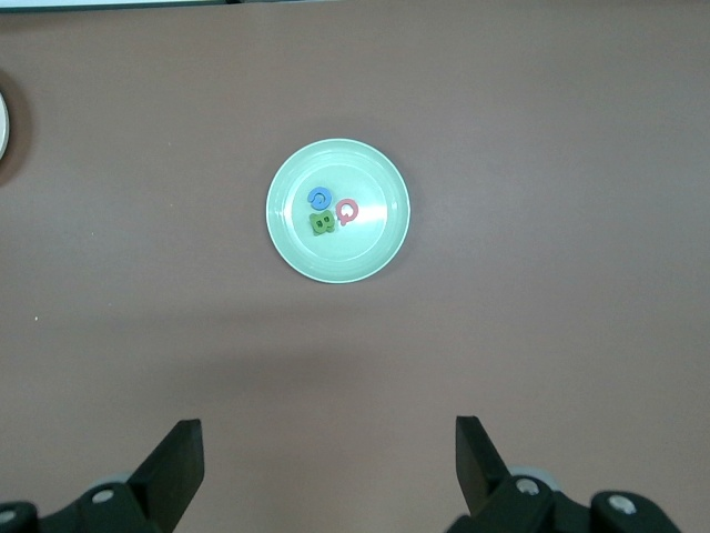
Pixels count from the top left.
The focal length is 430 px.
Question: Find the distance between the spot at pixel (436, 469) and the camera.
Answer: 62.6 centimeters

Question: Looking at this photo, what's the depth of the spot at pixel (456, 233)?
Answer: 61.3 centimeters

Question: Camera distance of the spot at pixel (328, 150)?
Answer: 59.7 centimeters

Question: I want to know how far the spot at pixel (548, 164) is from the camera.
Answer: 60.7 centimeters

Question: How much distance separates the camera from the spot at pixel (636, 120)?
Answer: 60.2 centimeters

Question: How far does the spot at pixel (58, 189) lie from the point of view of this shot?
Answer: 61.9 centimeters

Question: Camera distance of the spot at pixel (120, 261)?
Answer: 62.2 centimeters

